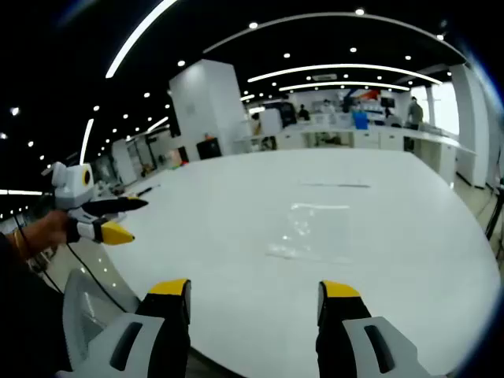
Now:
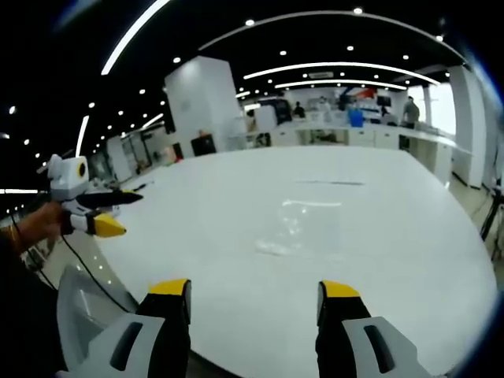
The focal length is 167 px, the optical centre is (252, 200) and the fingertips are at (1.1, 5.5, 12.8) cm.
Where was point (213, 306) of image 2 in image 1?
[216, 308]
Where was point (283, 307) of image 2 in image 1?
[289, 310]
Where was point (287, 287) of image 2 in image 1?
[294, 289]
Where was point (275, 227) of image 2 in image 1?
[281, 230]
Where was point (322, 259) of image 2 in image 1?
[329, 261]
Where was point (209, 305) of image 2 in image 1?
[212, 307]
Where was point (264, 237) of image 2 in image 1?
[271, 240]
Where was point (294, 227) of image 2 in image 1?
[301, 230]
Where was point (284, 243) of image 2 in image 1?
[291, 246]
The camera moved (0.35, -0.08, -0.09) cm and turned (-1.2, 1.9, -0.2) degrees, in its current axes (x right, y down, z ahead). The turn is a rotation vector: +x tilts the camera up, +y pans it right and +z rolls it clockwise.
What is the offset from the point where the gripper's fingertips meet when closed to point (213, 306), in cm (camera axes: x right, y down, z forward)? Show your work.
In image 1: (216, 308)
Lens distortion: too large to triangulate
Depth by eye ≈ 23.0 cm
Right of the camera ≈ -6.5 cm
Down from the camera ≈ 17.5 cm
Offset = (right, down, depth) − fingertips = (-6.5, 17.5, 23.0) − (1.1, 5.5, 12.8) = (-7.6, 12.0, 10.2) cm
Is that point where the fingertips would close? no
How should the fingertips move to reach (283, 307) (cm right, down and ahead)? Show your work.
In image 1: (289, 310)
Lens distortion: too large to triangulate
Depth by eye ≈ 21.2 cm
Right of the camera ≈ 4.7 cm
Down from the camera ≈ 16.1 cm
Offset = (right, down, depth) − fingertips = (4.7, 16.1, 21.2) − (1.1, 5.5, 12.8) = (3.6, 10.6, 8.4) cm
Is that point where the fingertips would close? no
